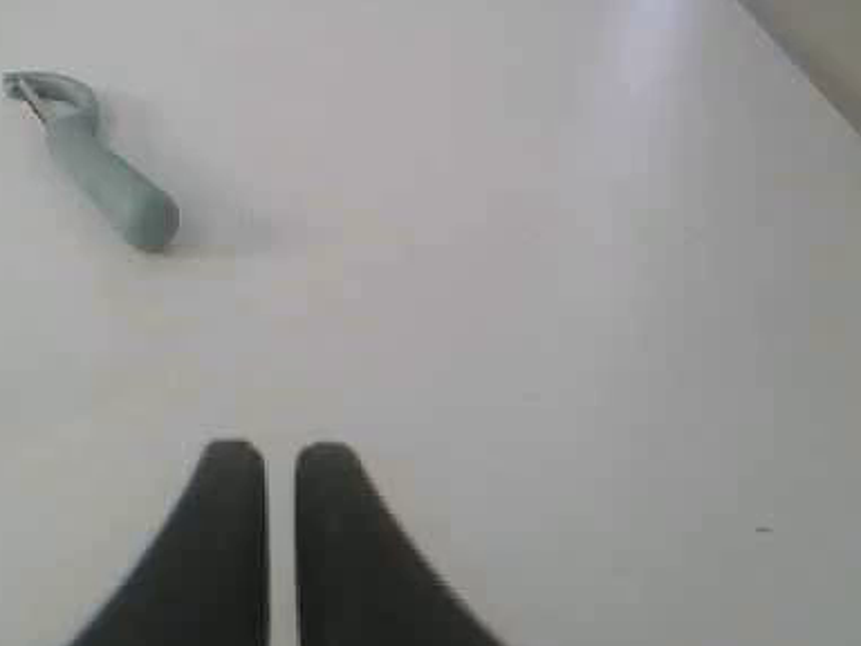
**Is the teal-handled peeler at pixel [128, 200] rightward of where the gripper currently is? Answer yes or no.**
no

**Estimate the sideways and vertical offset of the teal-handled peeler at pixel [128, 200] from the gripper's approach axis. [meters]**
0.052 m to the left, 0.063 m down

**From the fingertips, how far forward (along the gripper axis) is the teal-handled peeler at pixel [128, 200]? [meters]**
0.304 m

